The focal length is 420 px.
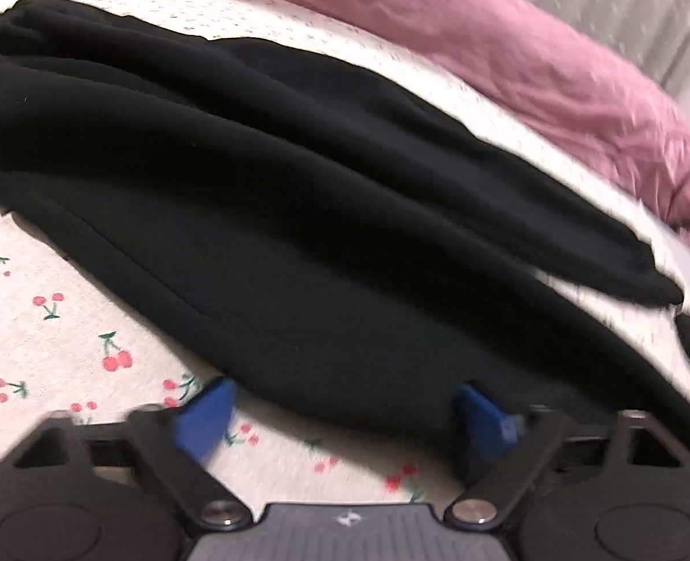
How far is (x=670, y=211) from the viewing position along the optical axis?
657 millimetres

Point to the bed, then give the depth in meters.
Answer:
[466, 12], 0.590 meters

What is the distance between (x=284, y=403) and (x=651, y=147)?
827 millimetres

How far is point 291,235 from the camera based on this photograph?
19.8cm

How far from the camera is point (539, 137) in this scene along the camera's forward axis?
0.64m

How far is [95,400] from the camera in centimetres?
12.0

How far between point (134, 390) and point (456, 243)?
15.3 cm

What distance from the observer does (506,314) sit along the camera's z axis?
20.0 centimetres

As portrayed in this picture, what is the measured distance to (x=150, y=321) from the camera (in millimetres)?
150

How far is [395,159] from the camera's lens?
26.5 cm

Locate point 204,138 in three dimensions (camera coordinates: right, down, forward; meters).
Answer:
(-0.066, -0.067, 0.186)

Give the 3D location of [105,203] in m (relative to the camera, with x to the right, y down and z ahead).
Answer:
(-0.112, -0.037, 0.175)

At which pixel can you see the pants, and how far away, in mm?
(294, 185), 195 mm

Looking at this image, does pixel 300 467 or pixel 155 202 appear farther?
pixel 155 202

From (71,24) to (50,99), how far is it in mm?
176

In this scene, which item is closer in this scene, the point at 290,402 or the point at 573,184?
the point at 290,402

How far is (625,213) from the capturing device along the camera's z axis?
21.89 inches

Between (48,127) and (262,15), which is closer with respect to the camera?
(48,127)

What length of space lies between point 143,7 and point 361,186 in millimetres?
534
